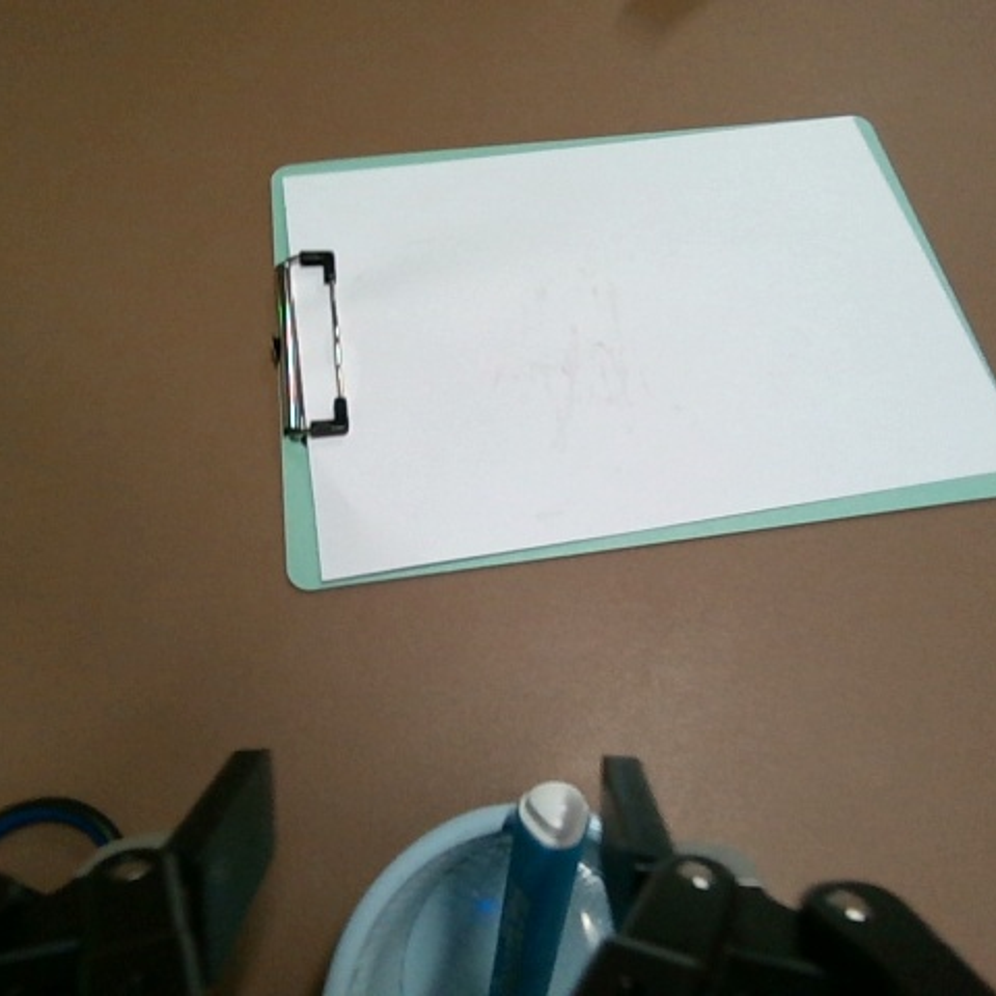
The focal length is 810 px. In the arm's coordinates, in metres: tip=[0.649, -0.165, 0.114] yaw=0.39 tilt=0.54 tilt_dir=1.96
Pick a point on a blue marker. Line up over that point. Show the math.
Blue marker: at (540, 891)
Spot straight below the gripper: (461, 822)
Error right in the picture ~ 0.021 m
Error up in the picture ~ -0.018 m
Picture right, in the arm's axes = (cos(yaw), sin(yaw)) = (cos(0.39), sin(0.39)) = (0.925, 0.380)
Picture up, in the arm's axes = (-sin(yaw), cos(yaw)) = (-0.380, 0.925)
Move = error right * picture right + error up * picture up = 0.021 * (0.925, 0.380) + (-0.018) * (-0.380, 0.925) = (0.026, -0.009) m
New position = tip + move = (0.649, -0.165) + (0.026, -0.009) = (0.675, -0.174) m
Length of the move = sqrt(0.026**2 + (-0.009)**2) = 0.028 m
Lined up already (within 0.02 m)? 0.028 >= 0.02, so no
